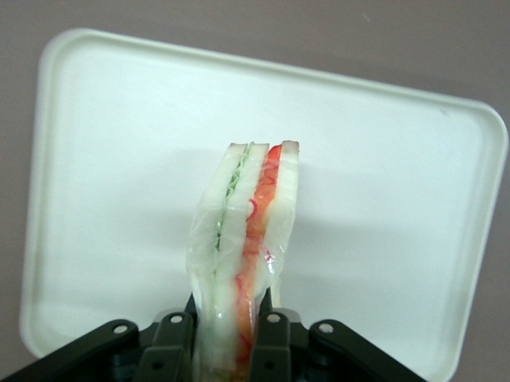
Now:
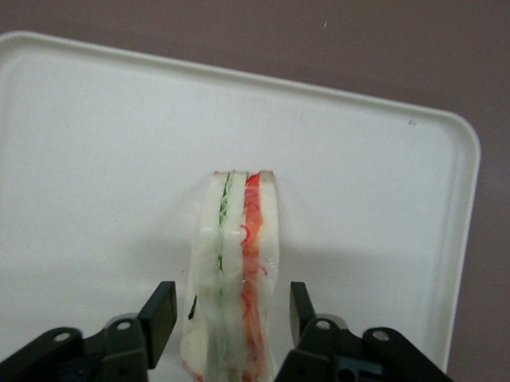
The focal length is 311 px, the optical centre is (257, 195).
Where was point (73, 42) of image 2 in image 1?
[130, 38]
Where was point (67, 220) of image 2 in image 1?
[129, 204]
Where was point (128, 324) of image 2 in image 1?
on the gripper
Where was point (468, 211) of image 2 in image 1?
[493, 196]
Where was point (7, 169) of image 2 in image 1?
[75, 158]
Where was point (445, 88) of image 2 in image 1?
[479, 79]
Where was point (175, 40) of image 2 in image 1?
[225, 34]
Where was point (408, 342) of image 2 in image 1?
on the gripper
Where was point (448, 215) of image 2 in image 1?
[474, 200]
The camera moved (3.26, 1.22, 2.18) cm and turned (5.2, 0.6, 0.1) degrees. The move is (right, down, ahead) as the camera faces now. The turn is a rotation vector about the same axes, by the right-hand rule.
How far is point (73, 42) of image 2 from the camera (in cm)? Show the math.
In image 1: (130, 38)
Lens distortion: small
Without the rotation = (130, 38) rotated by (-5.2, -0.6, -0.1) degrees = (131, 72)
Parallax in x = 131 − 73 = 58 px
Pixels from centre = 131 − 257 = -126 px
Depth = (focal length × move right − pixels from centre × move ahead) ÷ parallax = (311 × 3.26 − (-126) × 2.18) ÷ 58 = (1013.86 − (-274.68)) ÷ 58 = 1288.54 ÷ 58 = 22.2 cm
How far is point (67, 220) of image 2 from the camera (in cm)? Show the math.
In image 1: (129, 204)
Lens distortion: small
Without the rotation = (129, 204) rotated by (-5.2, -0.6, -0.1) degrees = (124, 233)
Parallax in x = 124 − 67 = 57 px
Pixels from centre = 124 − 257 = -133 px
Depth = (focal length × move right − pixels from centre × move ahead) ÷ parallax = (311 × 3.26 − (-133) × 2.18) ÷ 57 = (1013.86 − (-289.94)) ÷ 57 = 1303.8 ÷ 57 = 22.9 cm
